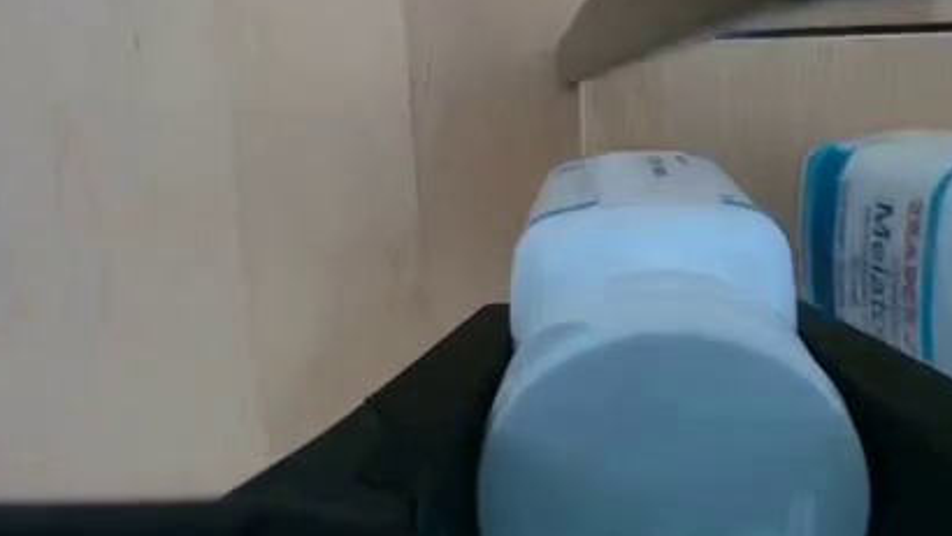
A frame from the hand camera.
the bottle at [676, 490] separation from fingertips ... 4.0 centimetres.
